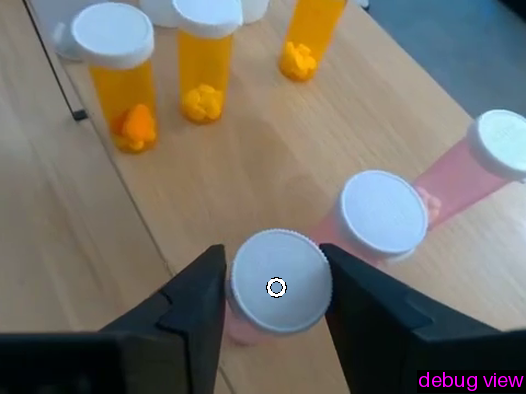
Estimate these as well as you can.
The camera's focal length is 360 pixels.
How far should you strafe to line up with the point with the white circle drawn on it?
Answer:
Left by 0.002 m.
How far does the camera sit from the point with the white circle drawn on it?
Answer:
0.089 m.
